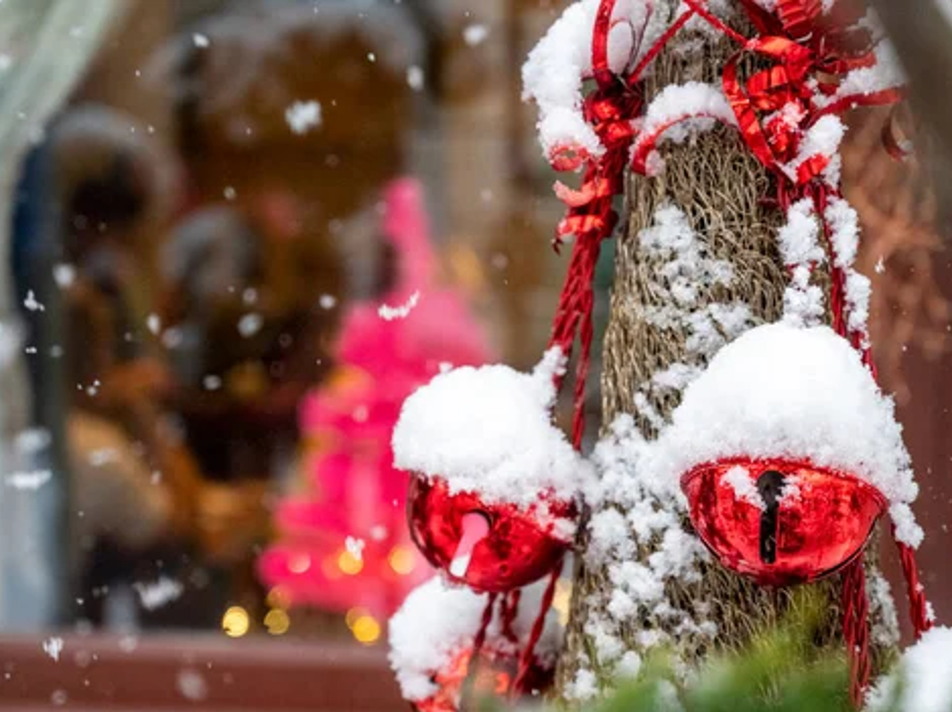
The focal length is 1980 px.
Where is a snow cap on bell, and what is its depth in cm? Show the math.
Position in the image: (794, 414)
Edge pixels: (691, 384), (904, 447)
Apparent size = sqrt((904 - 691)**2 + (447 - 384)**2) = 222 px
Physical size ~ 9.0 cm
Depth = focal length * physical size / apparent size = 1980 * 9.0 / 222 = 80.3 cm
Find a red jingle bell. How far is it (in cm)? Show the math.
Position in the image: (780, 518)
Edge pixels: (689, 504), (869, 530)
Apparent size = sqrt((869 - 689)**2 + (530 - 504)**2) = 182 px
Physical size ~ 7.5 cm
Depth = focal length * physical size / apparent size = 1980 * 7.5 / 182 = 81.6 cm
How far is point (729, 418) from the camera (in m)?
0.801
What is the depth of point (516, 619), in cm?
99.3
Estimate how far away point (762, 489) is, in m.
0.807
